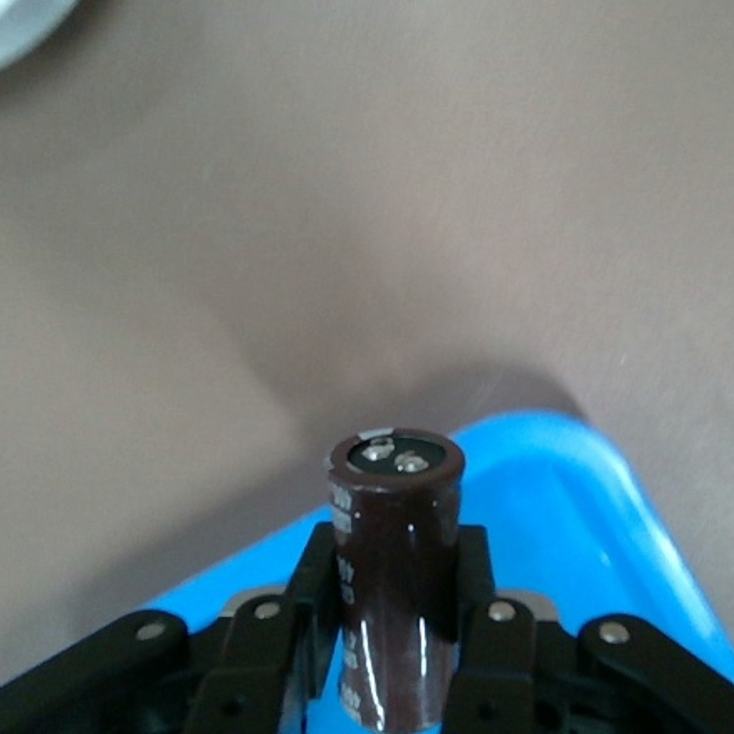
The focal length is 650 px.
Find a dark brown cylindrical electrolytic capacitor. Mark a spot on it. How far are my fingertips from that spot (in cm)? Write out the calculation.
Where the fingertips would meet: at (399, 584), depth ≈ 16.4 cm
Dark brown cylindrical electrolytic capacitor: at (395, 479), depth ≈ 13.2 cm
Forward = object depth − fingertip depth = 13.2 − 16.4 = -3.2 cm
Right of the fingertips ≈ 0.1 cm
Down from the fingertips ≈ -3.4 cm
Distance = √(forward² + right² + down²) = √((-3.2)² + 0.1² + (-3.4)²) = 4.7 cm
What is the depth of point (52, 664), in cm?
10.1
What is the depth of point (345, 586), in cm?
13.9
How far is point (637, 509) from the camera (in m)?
0.20
